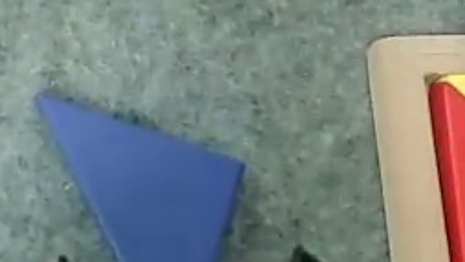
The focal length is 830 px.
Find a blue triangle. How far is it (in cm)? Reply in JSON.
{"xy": [158, 193], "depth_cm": 17.6}
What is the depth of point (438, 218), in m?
0.186
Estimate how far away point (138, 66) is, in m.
0.192
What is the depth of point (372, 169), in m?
0.195
